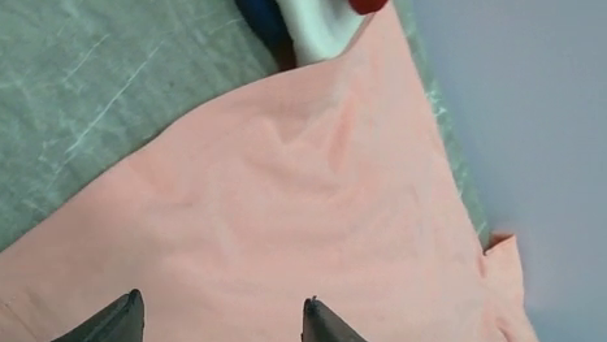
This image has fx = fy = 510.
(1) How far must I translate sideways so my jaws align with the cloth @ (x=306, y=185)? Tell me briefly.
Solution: It's 4.9 centimetres to the right.
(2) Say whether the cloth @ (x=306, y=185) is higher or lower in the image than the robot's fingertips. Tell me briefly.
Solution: In the image, the cloth @ (x=306, y=185) appears higher than the robot's fingertips.
